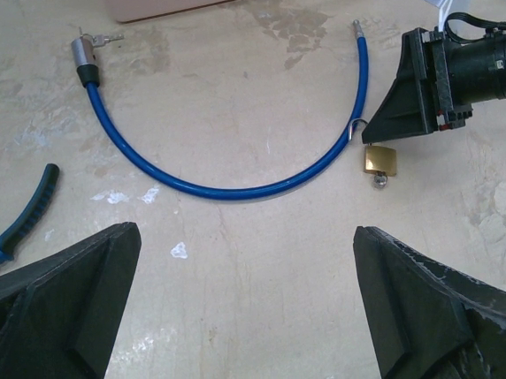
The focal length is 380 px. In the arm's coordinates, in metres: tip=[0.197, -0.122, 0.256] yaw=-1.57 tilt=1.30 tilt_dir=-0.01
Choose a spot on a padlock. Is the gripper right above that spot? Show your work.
Padlock: at (381, 158)
Where the gripper would land: (242, 306)
Gap right in the image ≈ 0.157 m
Gap up in the image ≈ 0.163 m
Image right, in the arm's axes = (cos(yaw), sin(yaw)) = (cos(-1.57), sin(-1.57)) = (0.001, -1.000)
Image up, in the arm's axes = (-sin(yaw), cos(yaw)) = (1.000, 0.001)
Move = gap right × image right + gap up × image up = 0.157 × (0.001, -1.000) + 0.163 × (1.000, 0.001) = (0.163, -0.157) m
Goal = tip + move = (0.197, -0.122) + (0.163, -0.157) = (0.360, -0.279) m
Distance to move = √(0.163² + (-0.157)²) = 0.226 m
Lined up (within 0.02 m)? 0.226 ≥ 0.02, so no
